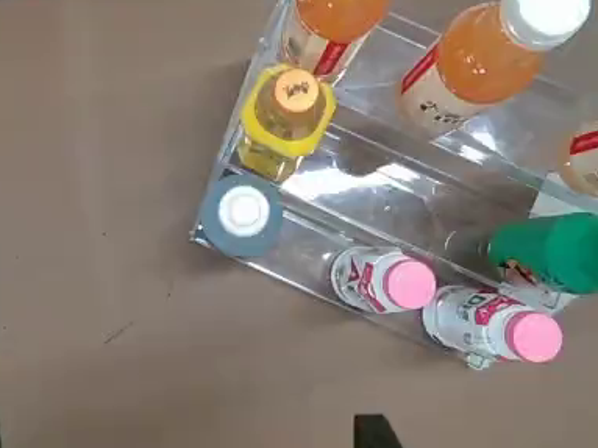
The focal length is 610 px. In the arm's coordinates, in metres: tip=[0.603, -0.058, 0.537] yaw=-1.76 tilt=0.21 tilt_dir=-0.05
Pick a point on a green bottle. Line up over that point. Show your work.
Green bottle: pixel (576, 253)
Spot straight below the gripper: (225, 300)
Gap right in the image ≈ 0.271 m
Gap up in the image ≈ 0.045 m
Image right, in the arm's axes = (cos(yaw), sin(yaw)) = (cos(-1.76), sin(-1.76)) = (-0.188, -0.982)
Image up, in the arm's axes = (-sin(yaw), cos(yaw)) = (0.982, -0.188)
Move = gap right * image right + gap up * image up = 0.271 * (-0.188, -0.982) + 0.045 * (0.982, -0.188) = (-0.007, -0.275) m
New position = tip + move = (0.603, -0.058) + (-0.007, -0.275) = (0.596, -0.333) m
Distance to move = sqrt((-0.007)^2 + (-0.275)^2) = 0.275 m
Already lined up (within 0.02 m)? 0.275 >= 0.02, so no
